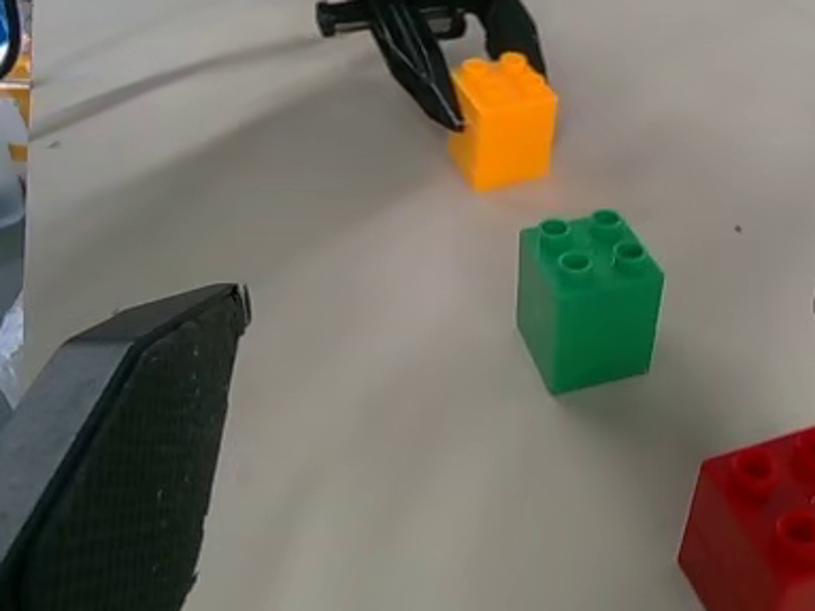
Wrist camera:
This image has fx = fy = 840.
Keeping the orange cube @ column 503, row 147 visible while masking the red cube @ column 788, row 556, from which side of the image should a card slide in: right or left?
right
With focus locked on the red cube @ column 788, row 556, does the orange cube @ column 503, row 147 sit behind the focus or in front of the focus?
behind the focus
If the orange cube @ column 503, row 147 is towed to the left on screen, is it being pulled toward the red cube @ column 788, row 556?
no
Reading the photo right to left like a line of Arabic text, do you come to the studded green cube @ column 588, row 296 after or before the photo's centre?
before
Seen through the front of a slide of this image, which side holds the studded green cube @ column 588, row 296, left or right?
right
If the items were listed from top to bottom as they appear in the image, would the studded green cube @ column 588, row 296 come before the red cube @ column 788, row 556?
yes
